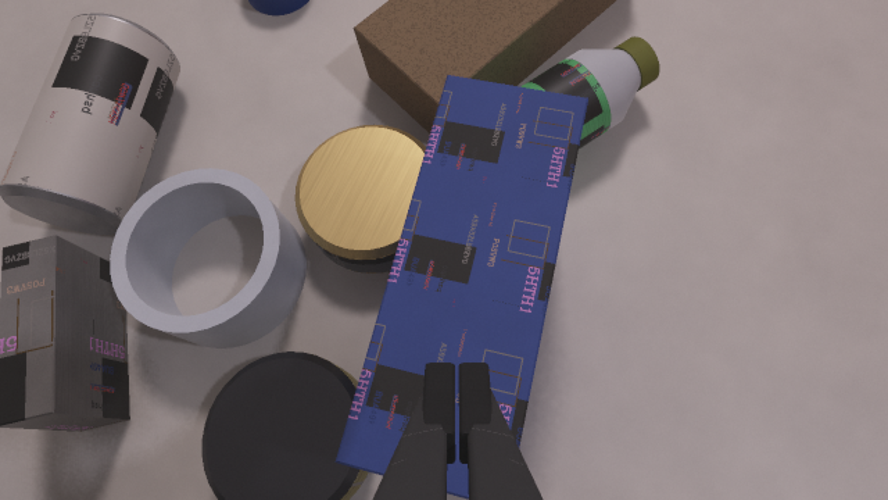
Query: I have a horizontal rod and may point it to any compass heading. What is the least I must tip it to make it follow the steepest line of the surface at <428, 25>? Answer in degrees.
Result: 0
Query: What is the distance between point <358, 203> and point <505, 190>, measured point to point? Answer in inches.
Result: 4.9
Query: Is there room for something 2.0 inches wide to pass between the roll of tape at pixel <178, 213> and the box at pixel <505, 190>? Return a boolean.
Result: True
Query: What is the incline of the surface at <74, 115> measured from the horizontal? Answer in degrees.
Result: 20
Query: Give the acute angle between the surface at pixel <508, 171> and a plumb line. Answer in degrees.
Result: 90
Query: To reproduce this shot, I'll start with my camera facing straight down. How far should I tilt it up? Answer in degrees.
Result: 20
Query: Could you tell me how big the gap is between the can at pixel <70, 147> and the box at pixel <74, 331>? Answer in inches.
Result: 0.8
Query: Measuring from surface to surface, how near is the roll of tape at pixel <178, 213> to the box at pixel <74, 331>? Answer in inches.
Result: 0.8
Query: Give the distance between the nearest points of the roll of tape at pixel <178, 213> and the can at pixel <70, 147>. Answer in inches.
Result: 0.7
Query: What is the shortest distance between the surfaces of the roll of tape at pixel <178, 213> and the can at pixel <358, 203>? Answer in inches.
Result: 0.3
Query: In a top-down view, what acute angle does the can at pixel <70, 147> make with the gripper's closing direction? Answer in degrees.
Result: 81
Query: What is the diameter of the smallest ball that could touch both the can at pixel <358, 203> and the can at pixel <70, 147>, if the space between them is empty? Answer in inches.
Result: 4.0
